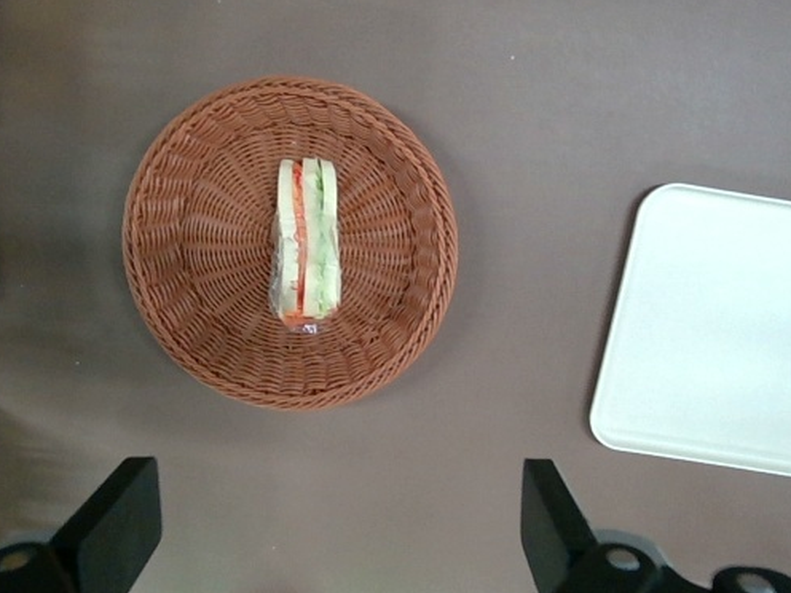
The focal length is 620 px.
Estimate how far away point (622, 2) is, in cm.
54.1
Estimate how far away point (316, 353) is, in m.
0.588
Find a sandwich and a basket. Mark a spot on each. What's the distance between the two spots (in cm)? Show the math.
Sandwich: pixel (305, 239), depth: about 50.4 cm
Basket: pixel (198, 279), depth: about 59.0 cm
Offset across the image: about 11.9 cm
Depth offset = 59.0 - 50.4 = 8.6 cm
Distance = sqrt(offset across the image^2 + depth offset^2) = sqrt(11.9^2 + 8.6^2) = 14.7 cm
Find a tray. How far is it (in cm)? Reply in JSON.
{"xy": [755, 333], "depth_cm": 58.8}
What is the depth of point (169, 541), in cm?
64.7
